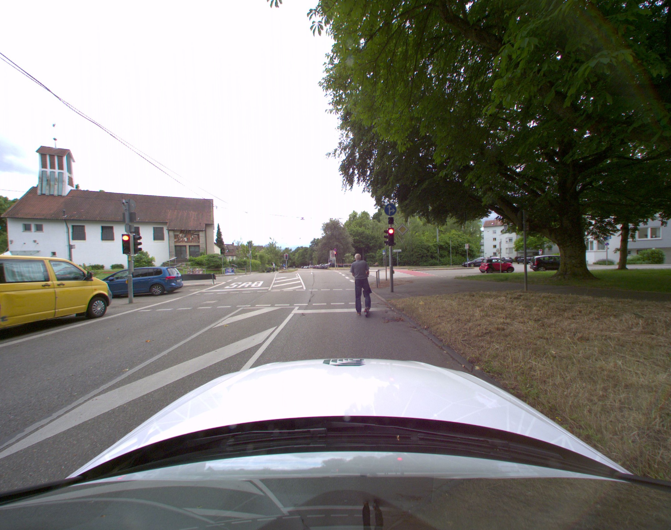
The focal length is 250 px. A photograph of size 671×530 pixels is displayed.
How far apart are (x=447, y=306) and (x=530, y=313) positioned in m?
1.76

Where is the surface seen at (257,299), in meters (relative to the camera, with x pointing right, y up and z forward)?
(-3.56, -1.53, 10.84)

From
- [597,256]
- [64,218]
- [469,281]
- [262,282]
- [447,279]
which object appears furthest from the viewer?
[64,218]

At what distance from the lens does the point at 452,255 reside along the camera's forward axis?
42.7 meters

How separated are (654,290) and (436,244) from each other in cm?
3495

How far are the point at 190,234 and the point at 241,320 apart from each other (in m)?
42.8

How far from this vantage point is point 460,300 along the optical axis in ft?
23.4

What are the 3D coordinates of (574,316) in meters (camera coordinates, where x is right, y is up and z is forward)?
(4.58, -1.02, 4.90)

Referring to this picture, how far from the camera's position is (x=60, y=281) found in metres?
6.98

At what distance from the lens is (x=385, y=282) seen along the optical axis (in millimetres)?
17520

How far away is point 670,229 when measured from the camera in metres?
29.0

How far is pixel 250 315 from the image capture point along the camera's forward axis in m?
7.53

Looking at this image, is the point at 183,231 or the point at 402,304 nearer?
the point at 402,304

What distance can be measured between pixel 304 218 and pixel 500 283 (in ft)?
67.5

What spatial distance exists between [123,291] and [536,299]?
59.7 ft

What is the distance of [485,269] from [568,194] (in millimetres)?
14246

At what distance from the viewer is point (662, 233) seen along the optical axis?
96.5 ft

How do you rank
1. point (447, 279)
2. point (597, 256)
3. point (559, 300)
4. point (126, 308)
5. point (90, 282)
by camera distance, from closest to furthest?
point (559, 300) < point (90, 282) < point (126, 308) < point (447, 279) < point (597, 256)

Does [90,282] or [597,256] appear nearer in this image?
[90,282]

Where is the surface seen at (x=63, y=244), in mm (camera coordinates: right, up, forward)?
(-40650, 2702, 36898)

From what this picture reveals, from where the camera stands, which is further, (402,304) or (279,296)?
(279,296)

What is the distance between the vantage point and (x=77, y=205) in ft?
129

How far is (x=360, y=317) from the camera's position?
286 inches
